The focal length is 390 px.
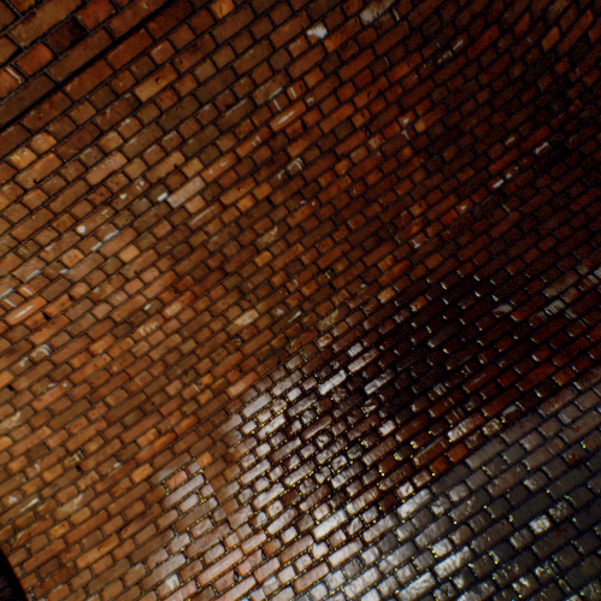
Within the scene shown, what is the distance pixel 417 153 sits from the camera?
8.82 feet

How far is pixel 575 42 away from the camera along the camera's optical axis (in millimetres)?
2552

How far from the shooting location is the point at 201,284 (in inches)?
108

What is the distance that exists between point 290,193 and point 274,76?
27.6 inches

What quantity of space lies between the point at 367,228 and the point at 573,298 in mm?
1468

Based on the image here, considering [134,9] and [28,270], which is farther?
[28,270]

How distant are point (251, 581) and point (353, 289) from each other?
2083mm

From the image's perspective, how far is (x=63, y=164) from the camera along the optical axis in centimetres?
223

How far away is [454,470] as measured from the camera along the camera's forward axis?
2432 millimetres

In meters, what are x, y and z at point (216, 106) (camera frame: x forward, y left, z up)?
(2.33, 0.50, 1.16)

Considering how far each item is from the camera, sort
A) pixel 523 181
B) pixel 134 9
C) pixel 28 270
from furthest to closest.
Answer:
1. pixel 523 181
2. pixel 28 270
3. pixel 134 9

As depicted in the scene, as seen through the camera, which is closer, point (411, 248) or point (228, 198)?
point (228, 198)

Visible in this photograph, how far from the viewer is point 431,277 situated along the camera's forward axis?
9.01 feet

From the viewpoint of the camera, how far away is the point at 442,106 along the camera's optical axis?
104 inches

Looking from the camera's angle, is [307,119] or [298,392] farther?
[298,392]

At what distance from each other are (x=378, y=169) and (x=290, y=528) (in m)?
2.54

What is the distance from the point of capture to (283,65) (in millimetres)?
2328

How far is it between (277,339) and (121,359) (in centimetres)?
112

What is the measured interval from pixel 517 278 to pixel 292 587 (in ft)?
8.39

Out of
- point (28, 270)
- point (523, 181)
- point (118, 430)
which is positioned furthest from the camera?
point (118, 430)

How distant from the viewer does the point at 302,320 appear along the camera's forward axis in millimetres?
2820

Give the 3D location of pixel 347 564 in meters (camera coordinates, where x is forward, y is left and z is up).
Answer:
(2.45, -0.30, -1.68)

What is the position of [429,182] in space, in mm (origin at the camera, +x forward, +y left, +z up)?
(2727, -930, 849)
